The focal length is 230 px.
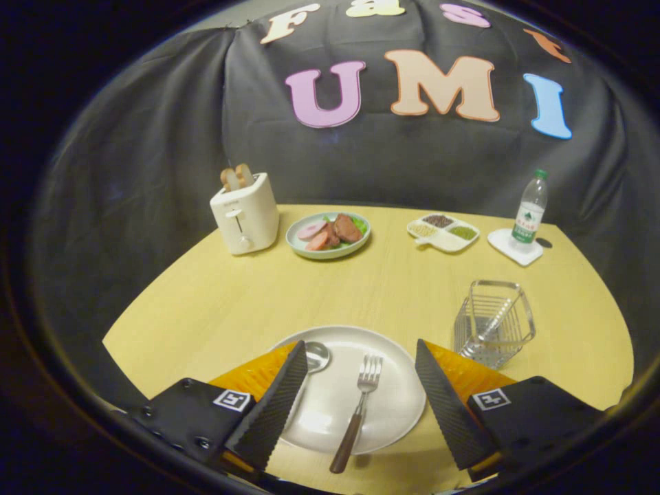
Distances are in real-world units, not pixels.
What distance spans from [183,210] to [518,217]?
3.744ft

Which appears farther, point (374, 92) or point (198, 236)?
point (198, 236)

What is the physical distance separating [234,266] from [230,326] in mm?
205

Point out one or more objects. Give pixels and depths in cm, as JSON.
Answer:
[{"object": "yellow wooden table", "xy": [363, 289], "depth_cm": 38.9}, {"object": "round white plate", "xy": [398, 405], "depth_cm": 18.8}]

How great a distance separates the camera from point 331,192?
2.602 feet

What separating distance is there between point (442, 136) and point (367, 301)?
1.909 feet

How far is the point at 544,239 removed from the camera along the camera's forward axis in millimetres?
404

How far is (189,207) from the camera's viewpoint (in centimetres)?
82.2

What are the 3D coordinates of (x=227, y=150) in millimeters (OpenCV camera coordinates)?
(-469, -481, 830)

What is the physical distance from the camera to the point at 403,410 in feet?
0.590

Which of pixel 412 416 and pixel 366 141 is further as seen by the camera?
pixel 366 141

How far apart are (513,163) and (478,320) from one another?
58.7cm

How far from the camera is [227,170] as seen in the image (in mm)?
525

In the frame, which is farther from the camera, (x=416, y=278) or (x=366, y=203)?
(x=366, y=203)

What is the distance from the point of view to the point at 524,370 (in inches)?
6.68

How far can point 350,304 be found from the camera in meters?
0.360

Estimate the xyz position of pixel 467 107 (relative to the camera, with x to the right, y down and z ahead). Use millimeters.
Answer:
(374, -487, 441)

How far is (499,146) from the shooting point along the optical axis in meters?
0.467
